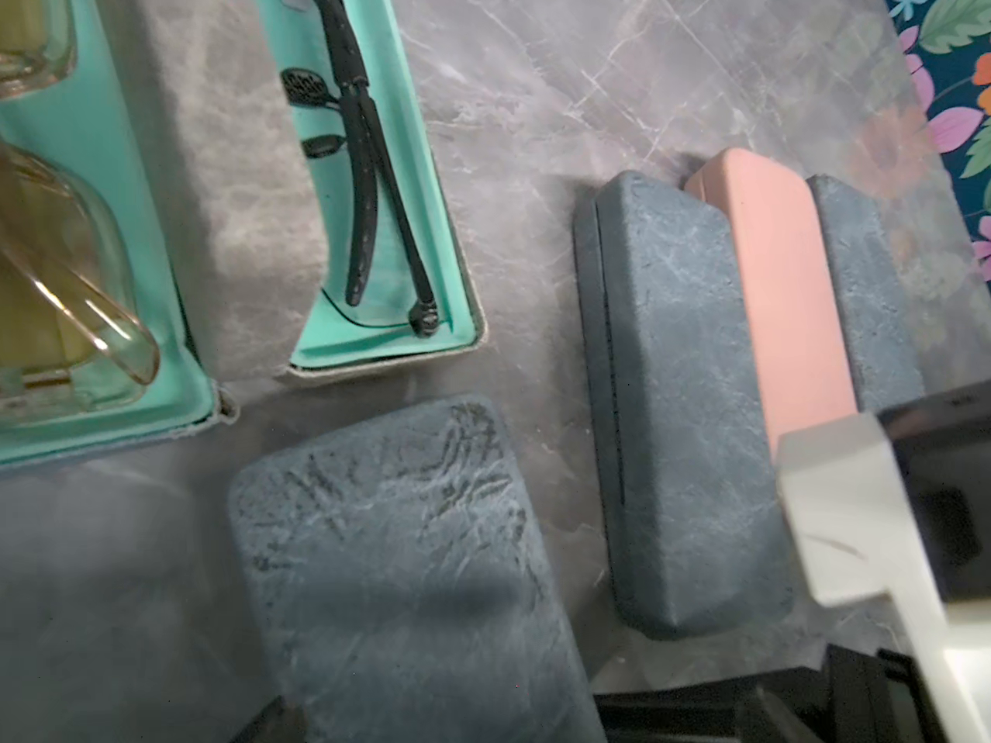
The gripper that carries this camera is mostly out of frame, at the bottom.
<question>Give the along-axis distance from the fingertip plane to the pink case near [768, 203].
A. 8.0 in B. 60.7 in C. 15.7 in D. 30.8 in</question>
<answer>A. 8.0 in</answer>
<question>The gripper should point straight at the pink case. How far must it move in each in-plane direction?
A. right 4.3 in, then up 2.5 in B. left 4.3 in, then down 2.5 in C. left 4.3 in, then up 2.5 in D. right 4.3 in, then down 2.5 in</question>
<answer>A. right 4.3 in, then up 2.5 in</answer>
